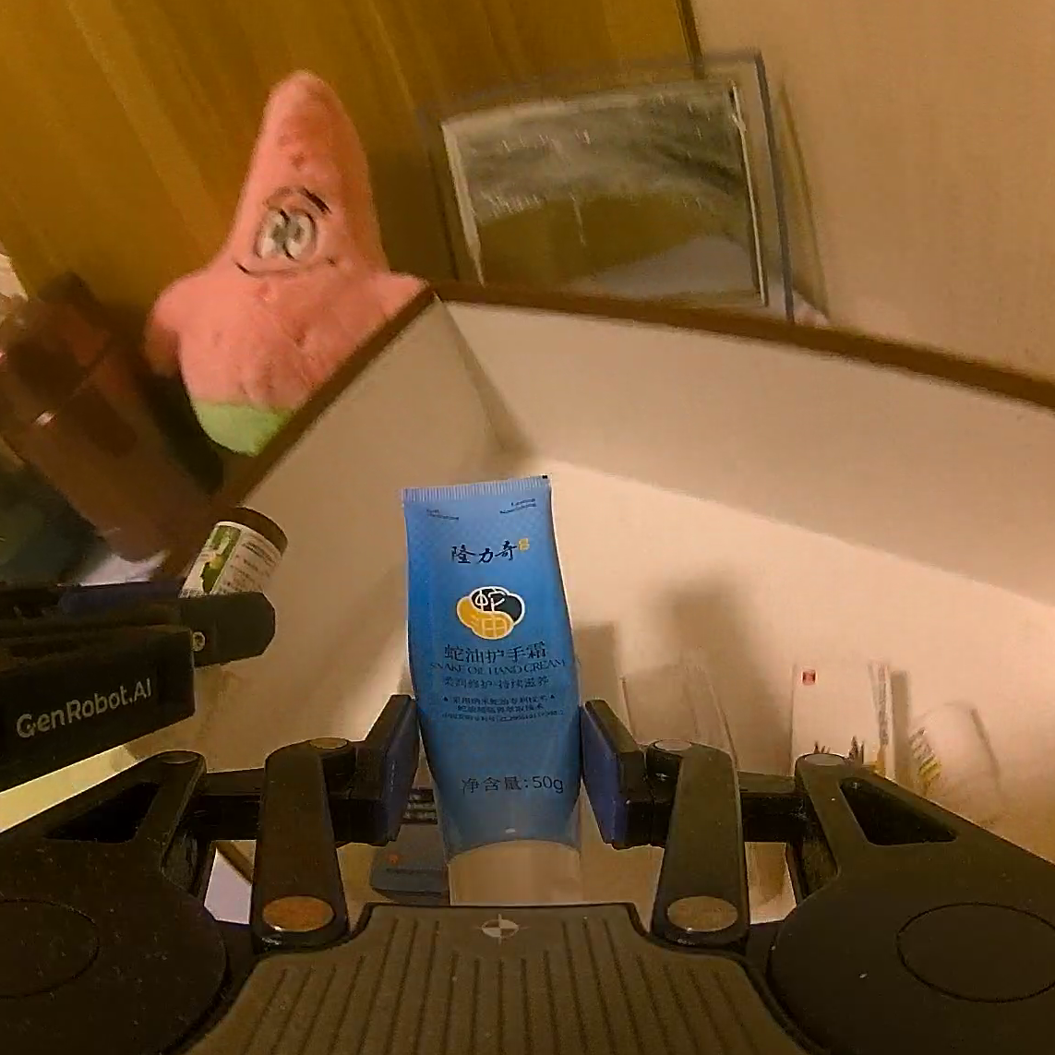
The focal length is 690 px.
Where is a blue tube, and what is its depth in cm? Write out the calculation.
Position in the image: (487, 605)
Edges: (412, 675), (573, 659)
Size in the image = √((573 − 412)² + (675 − 659)²) = 162 px
Actual size ≈ 3.5 cm
Depth = focal length × actual size / size in the image = 690 × 3.5 / 162 = 14.9 cm
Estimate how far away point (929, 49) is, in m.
0.191
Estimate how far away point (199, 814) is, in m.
0.080
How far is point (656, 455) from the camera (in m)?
0.328
